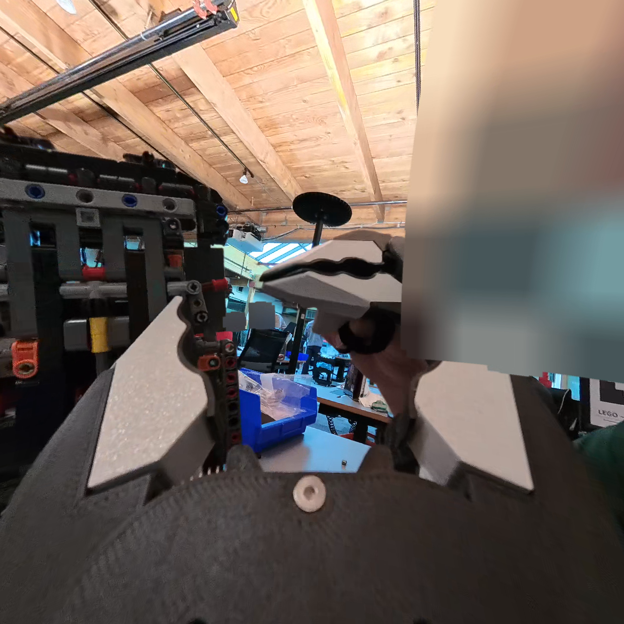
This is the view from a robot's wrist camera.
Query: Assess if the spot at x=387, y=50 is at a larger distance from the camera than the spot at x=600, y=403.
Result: Yes.
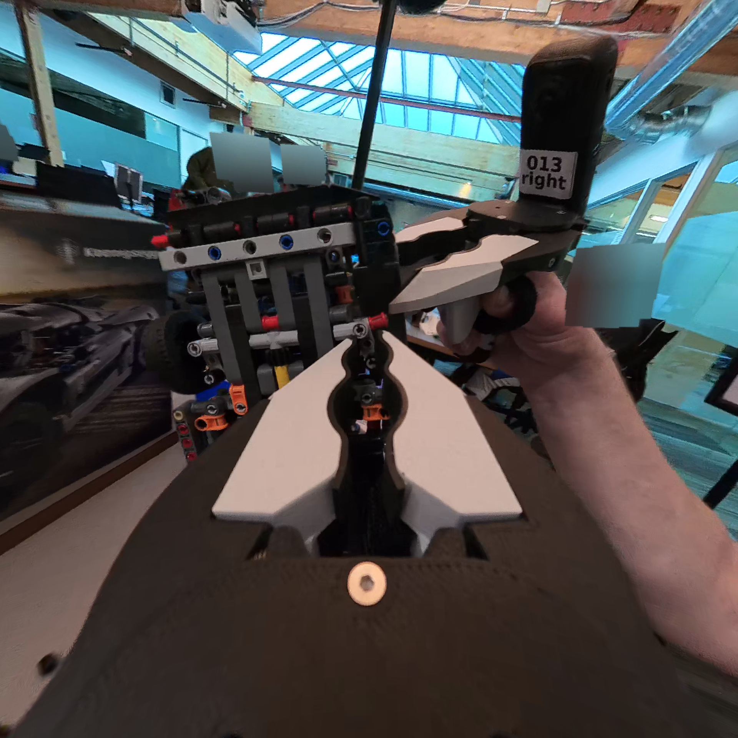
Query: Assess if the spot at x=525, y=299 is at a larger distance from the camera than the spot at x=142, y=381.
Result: No.
